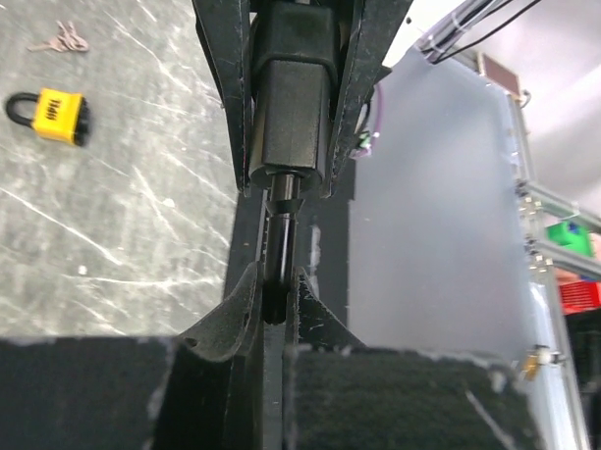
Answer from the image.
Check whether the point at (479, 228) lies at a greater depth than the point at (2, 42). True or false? True
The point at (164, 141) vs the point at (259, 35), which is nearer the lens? point at (259, 35)
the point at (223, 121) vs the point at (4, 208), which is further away point at (223, 121)
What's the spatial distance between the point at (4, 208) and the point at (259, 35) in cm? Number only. 33.3
